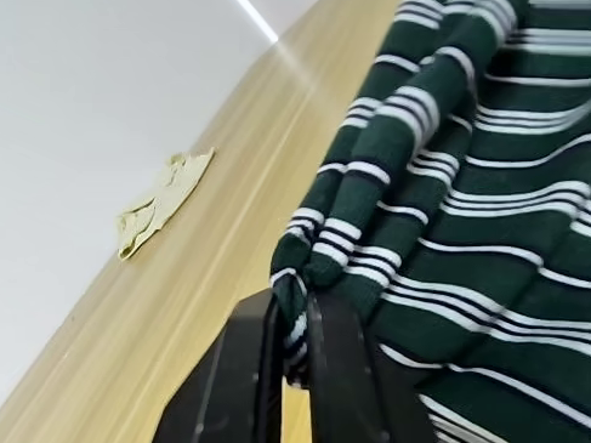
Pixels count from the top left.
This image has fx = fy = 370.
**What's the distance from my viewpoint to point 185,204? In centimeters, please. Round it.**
~54 centimeters.

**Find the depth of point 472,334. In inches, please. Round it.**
~4 inches.

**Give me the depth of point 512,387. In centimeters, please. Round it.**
~9 centimeters.

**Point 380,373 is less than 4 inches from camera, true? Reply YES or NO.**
YES.

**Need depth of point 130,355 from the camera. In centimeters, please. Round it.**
~32 centimeters.

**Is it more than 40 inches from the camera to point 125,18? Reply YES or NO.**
NO.

